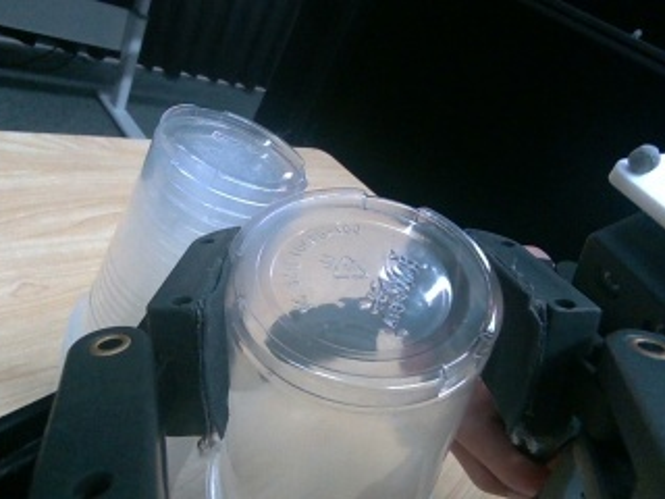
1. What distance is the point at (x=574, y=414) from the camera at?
8.0 centimeters
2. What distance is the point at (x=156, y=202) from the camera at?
13.0 centimeters
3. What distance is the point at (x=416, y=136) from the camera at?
122.3 centimeters
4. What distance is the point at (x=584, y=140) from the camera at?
94.7 centimeters
